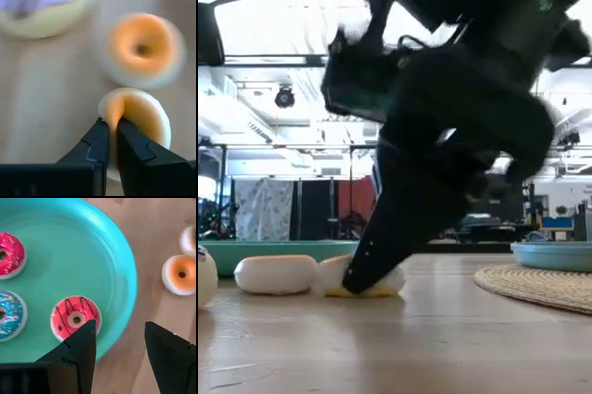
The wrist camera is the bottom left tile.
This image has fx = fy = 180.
How far does the camera sit from the spot at (58, 312)? Round it. Answer in a sentence.
Relative to the camera, the spot at (58, 312) sits at a depth of 17 cm.
camera to the spot at (151, 353) distance pls
Round it. Answer in a sentence.
The spot at (151, 353) lies at roughly 9 cm from the camera.
For this image, determine the depth of the teal plate seen at (116, 269). Round it. Answer in a sentence.
The teal plate seen at (116, 269) lies at roughly 20 cm from the camera.
please estimate depth for the spot at (21, 296)
Round it. Answer in a sentence.
The spot at (21, 296) appears at a camera distance of 19 cm.
I want to know how far the spot at (151, 353) is from the spot at (58, 312). Round it. Answer in a sentence.
Going straight from the spot at (151, 353) to the spot at (58, 312) covers 10 cm.
Is it the case that the spot at (160, 214) lies farther from the camera than the spot at (45, 260)?
yep
distance from camera to the spot at (189, 297)? Round it. Answer in a sentence.
The spot at (189, 297) appears at a camera distance of 21 cm.
